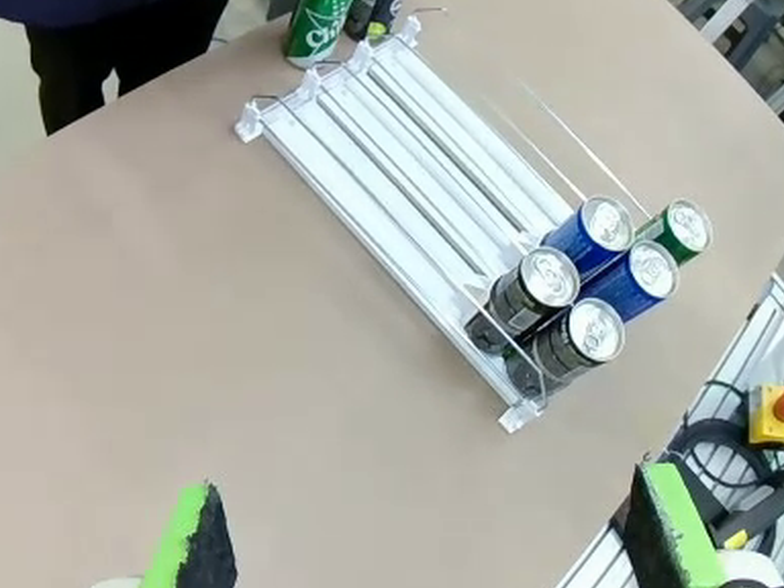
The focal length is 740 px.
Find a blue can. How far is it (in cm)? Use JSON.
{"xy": [593, 235], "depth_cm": 57.6}
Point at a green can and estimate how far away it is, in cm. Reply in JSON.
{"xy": [684, 233], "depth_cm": 60.9}
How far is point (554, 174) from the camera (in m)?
0.78
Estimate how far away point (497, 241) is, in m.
0.71
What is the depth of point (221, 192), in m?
0.65
